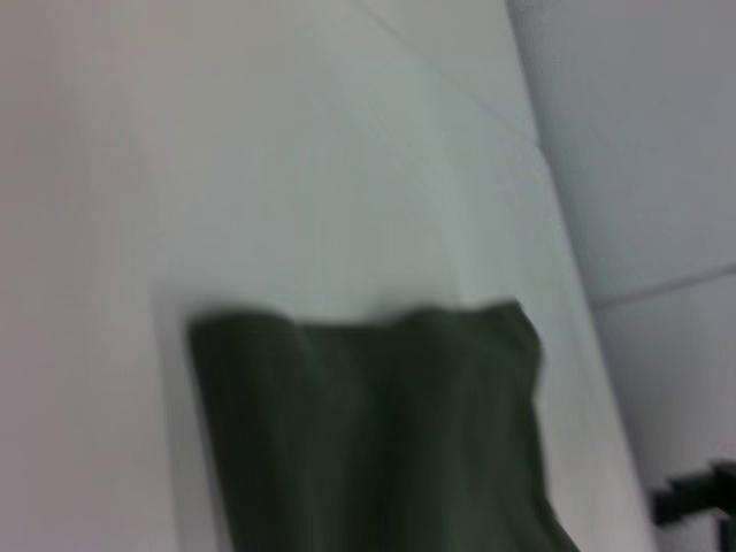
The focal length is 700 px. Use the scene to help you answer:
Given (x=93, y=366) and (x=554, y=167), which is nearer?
(x=93, y=366)

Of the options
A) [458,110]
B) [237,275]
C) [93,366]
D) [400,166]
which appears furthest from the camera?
[458,110]

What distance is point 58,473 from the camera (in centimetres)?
20.9

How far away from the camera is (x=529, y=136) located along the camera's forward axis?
793 mm

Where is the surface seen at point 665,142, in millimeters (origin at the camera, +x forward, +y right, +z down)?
(820, 354, -162)

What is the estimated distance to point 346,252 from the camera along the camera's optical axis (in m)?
0.383

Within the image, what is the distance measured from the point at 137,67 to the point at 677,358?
0.702m

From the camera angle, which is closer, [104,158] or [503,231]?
[104,158]

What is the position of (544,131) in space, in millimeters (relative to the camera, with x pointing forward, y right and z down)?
(878, 230, -187)

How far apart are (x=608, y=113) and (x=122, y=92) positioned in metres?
0.711

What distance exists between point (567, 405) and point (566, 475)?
72 millimetres

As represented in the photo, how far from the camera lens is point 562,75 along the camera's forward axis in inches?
35.01

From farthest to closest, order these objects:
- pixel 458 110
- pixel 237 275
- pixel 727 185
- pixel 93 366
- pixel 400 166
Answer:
pixel 727 185, pixel 458 110, pixel 400 166, pixel 237 275, pixel 93 366

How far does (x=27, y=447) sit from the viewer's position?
203 mm

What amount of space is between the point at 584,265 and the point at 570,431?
0.962 feet

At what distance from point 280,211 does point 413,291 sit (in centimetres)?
12.2

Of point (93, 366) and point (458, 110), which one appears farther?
point (458, 110)

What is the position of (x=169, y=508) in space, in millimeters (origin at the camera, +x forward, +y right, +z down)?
(238, -64, 77)

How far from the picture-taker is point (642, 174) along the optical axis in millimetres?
832

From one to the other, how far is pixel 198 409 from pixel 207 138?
124mm

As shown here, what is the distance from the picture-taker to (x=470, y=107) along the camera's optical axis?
644 mm

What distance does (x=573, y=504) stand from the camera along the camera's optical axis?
56.3 cm

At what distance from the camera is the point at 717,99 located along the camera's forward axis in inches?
31.22
